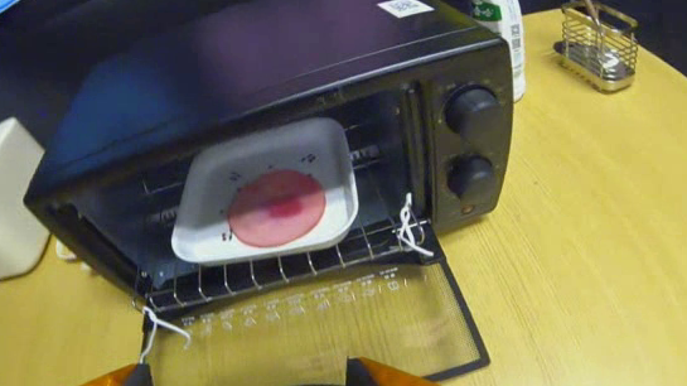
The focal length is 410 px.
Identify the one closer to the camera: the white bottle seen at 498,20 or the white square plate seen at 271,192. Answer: The white square plate.
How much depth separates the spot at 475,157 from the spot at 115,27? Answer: 27.7 centimeters.
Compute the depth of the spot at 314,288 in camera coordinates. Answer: 33.9 centimeters.
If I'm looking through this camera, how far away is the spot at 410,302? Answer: 31.4 centimeters.
